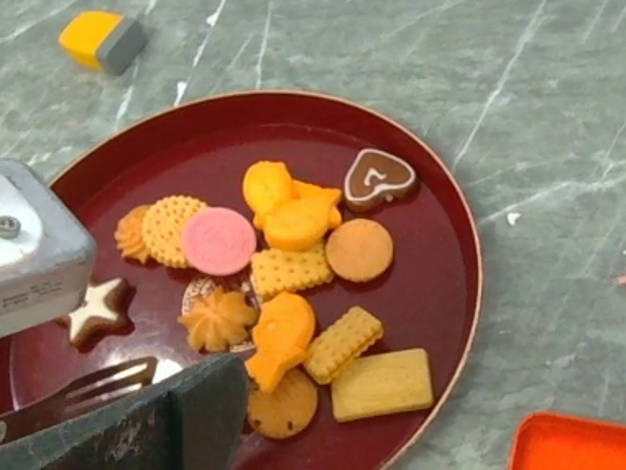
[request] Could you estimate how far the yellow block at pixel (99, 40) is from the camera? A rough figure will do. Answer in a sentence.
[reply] Relative to the camera, the yellow block at pixel (99, 40) sits at a depth of 0.59 m.
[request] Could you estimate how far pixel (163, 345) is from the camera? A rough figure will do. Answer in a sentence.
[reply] Relative to the camera, pixel (163, 345) sits at a depth of 0.45 m.
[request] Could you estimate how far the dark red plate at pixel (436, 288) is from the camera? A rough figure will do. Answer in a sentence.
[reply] Relative to the camera, the dark red plate at pixel (436, 288) sits at a depth of 0.43 m.
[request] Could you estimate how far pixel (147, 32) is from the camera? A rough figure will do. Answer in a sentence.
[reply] Relative to the camera, pixel (147, 32) sits at a depth of 0.62 m.
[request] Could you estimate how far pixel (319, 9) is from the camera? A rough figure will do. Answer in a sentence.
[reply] Relative to the camera, pixel (319, 9) sits at a depth of 0.59 m.
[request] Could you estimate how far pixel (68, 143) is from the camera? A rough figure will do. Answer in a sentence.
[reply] Relative to the camera, pixel (68, 143) sits at a depth of 0.57 m.
